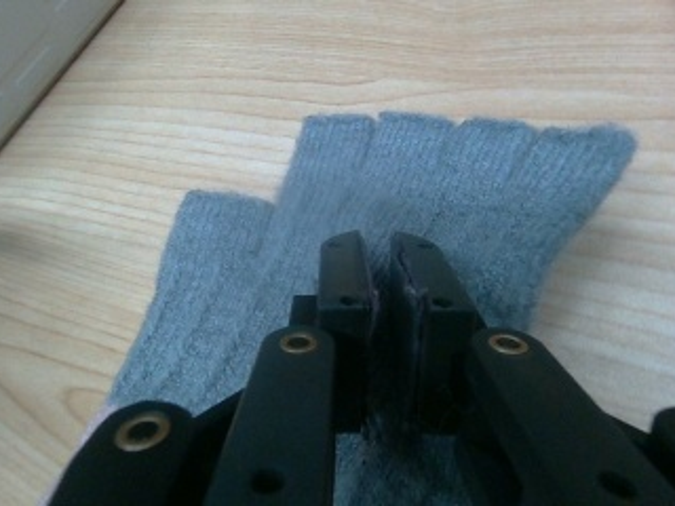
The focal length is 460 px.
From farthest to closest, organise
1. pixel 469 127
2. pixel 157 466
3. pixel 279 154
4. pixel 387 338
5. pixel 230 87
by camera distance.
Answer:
pixel 230 87
pixel 279 154
pixel 469 127
pixel 387 338
pixel 157 466

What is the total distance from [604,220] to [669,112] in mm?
40

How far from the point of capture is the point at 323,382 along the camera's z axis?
0.06 meters

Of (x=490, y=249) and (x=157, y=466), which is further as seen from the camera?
(x=490, y=249)

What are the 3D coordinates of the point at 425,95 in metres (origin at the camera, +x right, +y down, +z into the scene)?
(0.029, -0.052, 0.151)

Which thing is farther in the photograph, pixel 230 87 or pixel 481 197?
pixel 230 87

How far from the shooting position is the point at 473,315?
0.07 metres

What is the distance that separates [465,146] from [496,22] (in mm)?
80

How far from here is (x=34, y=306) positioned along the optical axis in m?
0.15

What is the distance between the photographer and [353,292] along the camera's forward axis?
3.08 inches

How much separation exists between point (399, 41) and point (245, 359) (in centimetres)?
13.0

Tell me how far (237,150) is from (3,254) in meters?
0.10

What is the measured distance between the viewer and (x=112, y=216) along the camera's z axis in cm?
16.0

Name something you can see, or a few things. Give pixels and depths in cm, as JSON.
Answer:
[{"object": "grey knit", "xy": [433, 190], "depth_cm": 10.6}]

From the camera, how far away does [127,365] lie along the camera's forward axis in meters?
0.13

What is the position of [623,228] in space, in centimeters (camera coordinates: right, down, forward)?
(7.0, -0.6, 11.3)

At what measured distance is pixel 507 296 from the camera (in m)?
0.09

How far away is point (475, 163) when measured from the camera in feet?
0.34
